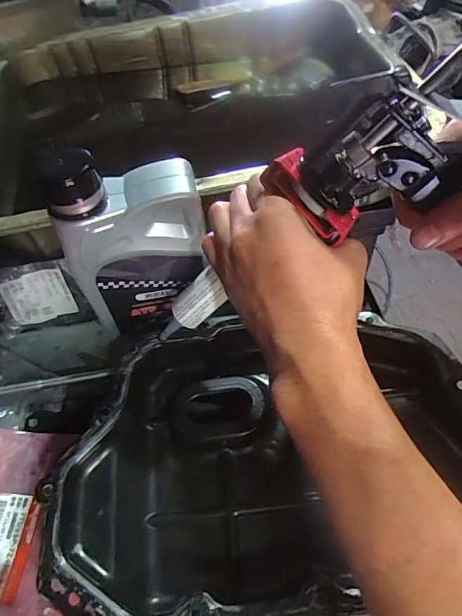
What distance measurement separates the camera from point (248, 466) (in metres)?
0.379

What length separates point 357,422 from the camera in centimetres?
21.9

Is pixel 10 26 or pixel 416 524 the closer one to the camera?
pixel 416 524

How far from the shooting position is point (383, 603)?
19.8 cm

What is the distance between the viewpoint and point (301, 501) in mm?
358

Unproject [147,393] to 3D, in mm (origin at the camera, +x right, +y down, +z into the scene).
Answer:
(-81, 83, 426)

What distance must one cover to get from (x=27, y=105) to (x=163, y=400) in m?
0.509

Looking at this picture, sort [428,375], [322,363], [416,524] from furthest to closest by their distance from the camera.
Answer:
[428,375], [322,363], [416,524]

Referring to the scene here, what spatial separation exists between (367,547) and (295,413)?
0.071 meters

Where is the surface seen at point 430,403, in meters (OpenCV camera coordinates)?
(0.181, 0.087, 0.398)

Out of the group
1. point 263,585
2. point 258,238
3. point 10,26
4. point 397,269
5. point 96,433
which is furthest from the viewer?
point 397,269

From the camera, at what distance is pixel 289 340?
0.816 ft

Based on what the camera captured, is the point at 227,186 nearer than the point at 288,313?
No

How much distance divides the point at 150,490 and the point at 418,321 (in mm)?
1275

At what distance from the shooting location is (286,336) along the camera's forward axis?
0.250m

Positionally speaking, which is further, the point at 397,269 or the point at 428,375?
the point at 397,269

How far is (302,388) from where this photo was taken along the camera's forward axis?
238 millimetres

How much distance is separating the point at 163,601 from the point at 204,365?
7.77 inches

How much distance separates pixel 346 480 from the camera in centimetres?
21.5

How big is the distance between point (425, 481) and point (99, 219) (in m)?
0.264

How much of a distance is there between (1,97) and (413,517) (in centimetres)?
68.8

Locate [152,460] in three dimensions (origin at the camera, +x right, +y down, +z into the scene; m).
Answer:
(-0.070, 0.136, 0.391)

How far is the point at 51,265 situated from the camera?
465 millimetres
